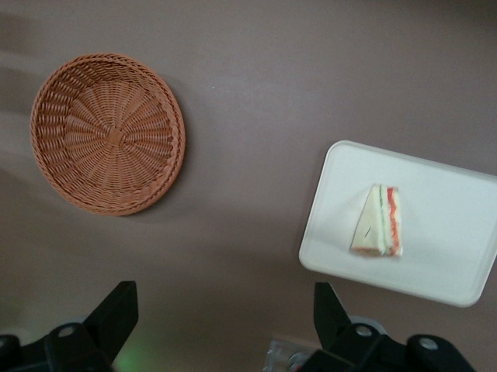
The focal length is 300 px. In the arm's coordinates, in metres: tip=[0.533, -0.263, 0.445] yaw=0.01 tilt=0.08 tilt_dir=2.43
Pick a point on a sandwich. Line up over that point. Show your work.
Sandwich: at (376, 232)
Where the gripper would land: (256, 190)
Offset right in the picture ≈ 0.212 m
Offset up in the picture ≈ -0.067 m
Picture right, in the arm's axes = (cos(yaw), sin(yaw)) = (cos(0.01), sin(0.01)) = (1.000, 0.010)
Picture up, in the arm's axes = (-sin(yaw), cos(yaw)) = (-0.010, 1.000)
Move = offset right × picture right + offset up × picture up = 0.212 × (1.000, 0.010) + (-0.067) × (-0.010, 1.000) = (0.213, -0.065) m
Target = tip + move = (0.533, -0.263) + (0.213, -0.065) = (0.746, -0.328) m
Length of the move = √(0.213² + (-0.065)²) = 0.223 m
Already lined up (within 0.02 m)? 0.223 ≥ 0.02, so no
